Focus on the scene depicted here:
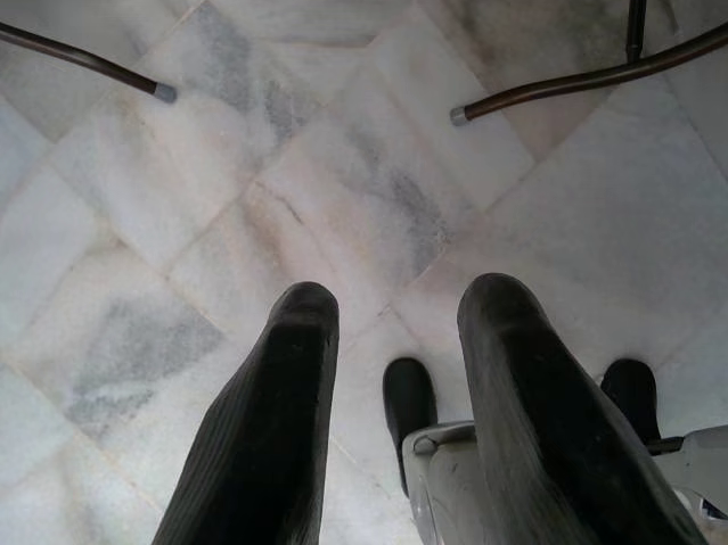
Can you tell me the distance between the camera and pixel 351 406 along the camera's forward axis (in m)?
0.65

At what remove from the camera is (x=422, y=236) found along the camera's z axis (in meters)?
0.67

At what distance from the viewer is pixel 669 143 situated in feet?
2.15

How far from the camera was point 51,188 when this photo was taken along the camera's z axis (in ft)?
2.31

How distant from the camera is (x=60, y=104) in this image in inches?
28.14

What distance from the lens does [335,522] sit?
0.64m

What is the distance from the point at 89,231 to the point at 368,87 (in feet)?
1.55

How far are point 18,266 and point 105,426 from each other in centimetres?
27.6

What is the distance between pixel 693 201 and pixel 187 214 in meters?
0.73

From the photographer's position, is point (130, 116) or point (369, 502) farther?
point (130, 116)

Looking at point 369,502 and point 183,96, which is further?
point 183,96

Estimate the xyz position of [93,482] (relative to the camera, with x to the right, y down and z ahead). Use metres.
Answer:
(-0.390, 0.305, 0.666)

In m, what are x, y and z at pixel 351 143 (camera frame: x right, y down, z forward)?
(-0.017, -0.189, 0.682)

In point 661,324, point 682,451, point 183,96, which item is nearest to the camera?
point 682,451

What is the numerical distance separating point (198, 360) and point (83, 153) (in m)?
0.37

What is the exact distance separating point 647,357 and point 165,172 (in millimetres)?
750

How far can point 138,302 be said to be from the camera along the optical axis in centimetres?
68.2

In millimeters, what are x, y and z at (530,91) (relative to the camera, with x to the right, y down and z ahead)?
(222, -241, 609)

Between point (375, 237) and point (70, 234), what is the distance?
1.513 feet

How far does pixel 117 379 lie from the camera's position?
2.213 feet

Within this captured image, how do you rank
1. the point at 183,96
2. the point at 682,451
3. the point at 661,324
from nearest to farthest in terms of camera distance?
the point at 682,451 → the point at 661,324 → the point at 183,96

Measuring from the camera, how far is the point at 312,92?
0.69 metres
